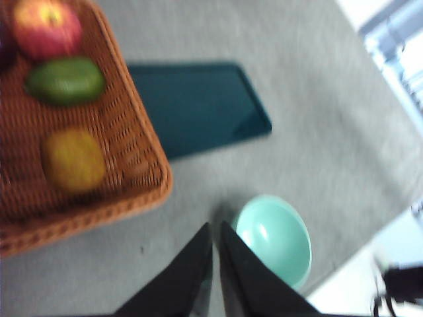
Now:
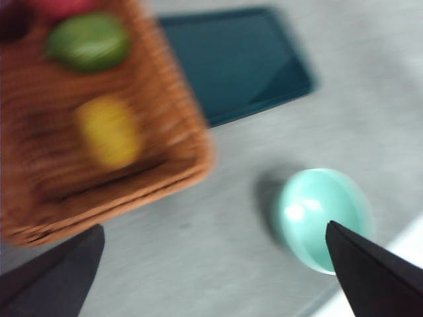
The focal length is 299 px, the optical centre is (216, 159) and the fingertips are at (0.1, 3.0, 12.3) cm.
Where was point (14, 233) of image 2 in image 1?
out of view
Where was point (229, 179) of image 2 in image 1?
[187, 208]
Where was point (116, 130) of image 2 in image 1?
[84, 156]
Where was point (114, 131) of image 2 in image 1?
[81, 157]
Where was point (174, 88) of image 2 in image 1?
[145, 120]
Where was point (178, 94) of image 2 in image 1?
[147, 126]
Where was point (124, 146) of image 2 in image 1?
[90, 171]
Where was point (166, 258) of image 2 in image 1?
[119, 280]
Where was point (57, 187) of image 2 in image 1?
[19, 207]
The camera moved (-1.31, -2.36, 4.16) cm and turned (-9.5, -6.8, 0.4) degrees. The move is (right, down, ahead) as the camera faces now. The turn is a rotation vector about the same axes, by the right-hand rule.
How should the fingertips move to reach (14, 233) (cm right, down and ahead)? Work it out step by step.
Same point in image 1: out of view, so can't triangulate
Depth by eye: about 21.5 cm
Right of the camera = (x - centre x) * depth / focal length = (14 - 216) * 21.5 / 299 = -14.5 cm
Down from the camera = (y - centre y) * depth / focal length = (233 - 159) * 21.5 / 299 = 5.3 cm
Offset = (right, down, depth) - fingertips = (-14.5, 5.3, 21.5) - (0.1, 3.0, 12.3) = (-14.6, 2.3, 9.2) cm
Between the fingers? no
